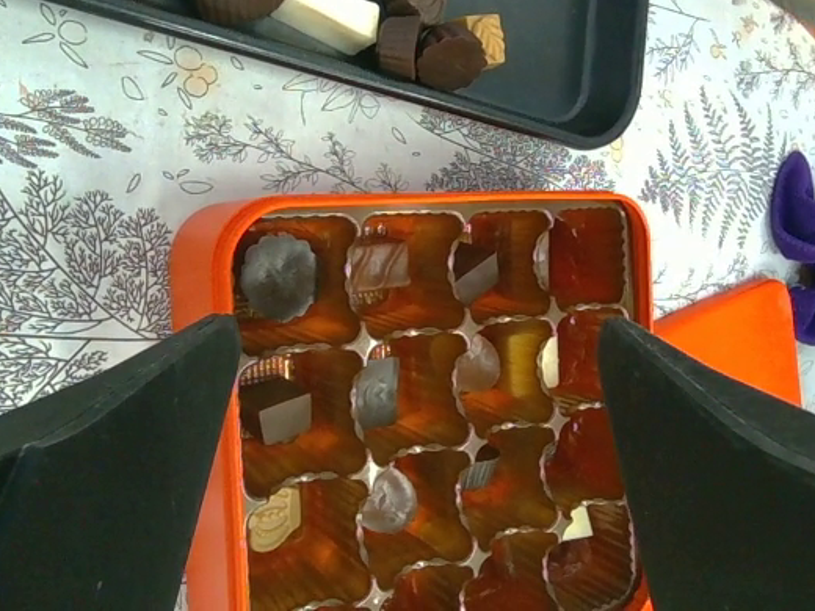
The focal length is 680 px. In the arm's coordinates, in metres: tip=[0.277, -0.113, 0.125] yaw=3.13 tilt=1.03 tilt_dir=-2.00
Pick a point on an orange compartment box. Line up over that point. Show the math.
Orange compartment box: at (524, 423)
Where the gripper would land: (262, 302)
Gap right in the image ≈ 0.102 m
Gap up in the image ≈ -0.051 m
Image right, in the arm's axes = (cos(yaw), sin(yaw)) = (cos(3.13), sin(3.13)) = (-1.000, 0.012)
Image up, in the arm's axes = (-sin(yaw), cos(yaw)) = (-0.012, -1.000)
Move = gap right × image right + gap up × image up = 0.102 × (-1.000, 0.012) + (-0.051) × (-0.012, -1.000) = (-0.101, 0.052) m
Goal = tip + move = (0.277, -0.113) + (-0.101, 0.052) = (0.176, -0.061) m
Length of the move = √((-0.101)² + 0.052²) = 0.114 m
Lined up to begin with (within 0.02 m)? 0.114 ≥ 0.02, so no
